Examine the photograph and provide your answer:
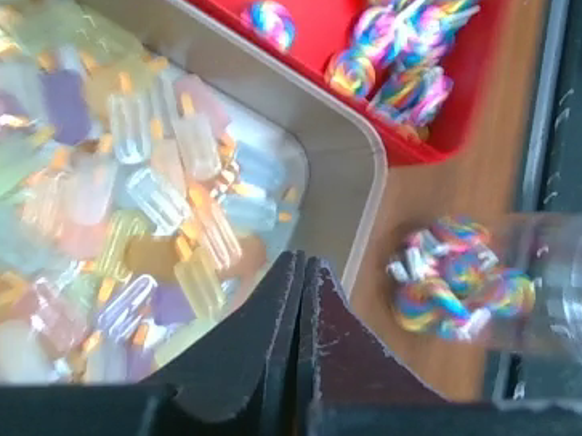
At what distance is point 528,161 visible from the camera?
0.392m

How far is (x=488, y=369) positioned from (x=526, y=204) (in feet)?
0.346

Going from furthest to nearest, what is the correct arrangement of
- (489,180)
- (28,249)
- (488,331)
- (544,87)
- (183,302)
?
1. (544,87)
2. (489,180)
3. (488,331)
4. (183,302)
5. (28,249)

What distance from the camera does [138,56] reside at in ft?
0.806

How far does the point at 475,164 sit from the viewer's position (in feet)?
1.197

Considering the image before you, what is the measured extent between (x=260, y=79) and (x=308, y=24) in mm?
73

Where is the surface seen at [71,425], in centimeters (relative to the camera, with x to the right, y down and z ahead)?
(-1.1, 1.1, 3.4)

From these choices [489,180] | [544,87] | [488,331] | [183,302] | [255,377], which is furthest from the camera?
[544,87]

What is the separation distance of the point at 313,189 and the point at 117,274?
9.2 centimetres

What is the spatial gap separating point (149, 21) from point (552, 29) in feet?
0.996

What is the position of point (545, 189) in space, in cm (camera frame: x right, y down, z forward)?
(16.7, -1.8, 39.7)

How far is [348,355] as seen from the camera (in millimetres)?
88

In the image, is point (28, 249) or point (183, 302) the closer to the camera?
point (28, 249)

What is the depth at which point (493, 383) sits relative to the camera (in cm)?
36.8

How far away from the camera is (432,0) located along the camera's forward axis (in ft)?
1.040

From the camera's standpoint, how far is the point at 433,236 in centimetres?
31.4

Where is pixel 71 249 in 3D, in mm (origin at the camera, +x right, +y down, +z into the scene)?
(-79, 11, 234)

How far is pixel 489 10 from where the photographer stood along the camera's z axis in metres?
0.303

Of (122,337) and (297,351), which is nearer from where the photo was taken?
(297,351)

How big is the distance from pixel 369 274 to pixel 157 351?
0.117m

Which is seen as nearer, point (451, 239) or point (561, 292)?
point (561, 292)

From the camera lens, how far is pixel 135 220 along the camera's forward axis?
245 millimetres
